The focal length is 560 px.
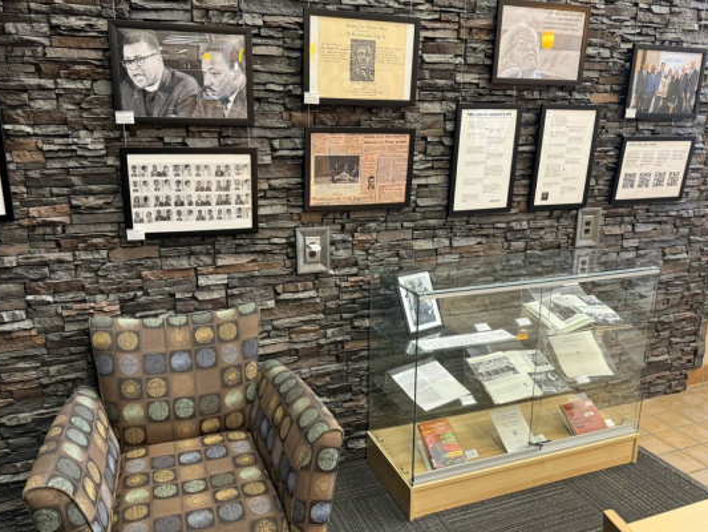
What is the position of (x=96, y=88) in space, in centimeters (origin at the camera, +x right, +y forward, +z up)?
(-90, 192, 62)

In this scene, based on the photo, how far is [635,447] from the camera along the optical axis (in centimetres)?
262

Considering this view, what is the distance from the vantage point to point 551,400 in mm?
2443

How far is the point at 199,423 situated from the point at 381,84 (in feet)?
4.93

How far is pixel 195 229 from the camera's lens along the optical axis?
2.15 m

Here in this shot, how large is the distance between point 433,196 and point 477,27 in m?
0.74

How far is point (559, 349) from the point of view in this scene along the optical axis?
7.88ft

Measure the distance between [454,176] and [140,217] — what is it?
135 centimetres

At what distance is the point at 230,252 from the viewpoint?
7.34ft

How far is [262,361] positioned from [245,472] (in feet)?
2.08

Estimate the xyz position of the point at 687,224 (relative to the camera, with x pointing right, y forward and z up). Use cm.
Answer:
(186, 318, 23)

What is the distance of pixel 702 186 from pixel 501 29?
1.58 m

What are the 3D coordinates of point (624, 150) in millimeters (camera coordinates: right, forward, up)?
(1367, 2867, 580)

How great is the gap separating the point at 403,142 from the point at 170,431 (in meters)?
1.48

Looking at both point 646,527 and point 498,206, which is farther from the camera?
point 498,206

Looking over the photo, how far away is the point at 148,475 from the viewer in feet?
5.87

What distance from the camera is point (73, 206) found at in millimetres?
1980

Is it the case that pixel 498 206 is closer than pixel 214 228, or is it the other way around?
pixel 214 228

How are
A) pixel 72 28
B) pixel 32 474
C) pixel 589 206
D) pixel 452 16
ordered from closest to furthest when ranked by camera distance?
pixel 32 474 → pixel 72 28 → pixel 452 16 → pixel 589 206

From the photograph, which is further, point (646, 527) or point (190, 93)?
point (190, 93)

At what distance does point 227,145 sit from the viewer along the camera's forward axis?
214 cm

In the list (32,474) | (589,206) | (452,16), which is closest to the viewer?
(32,474)

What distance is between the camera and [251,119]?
212 cm
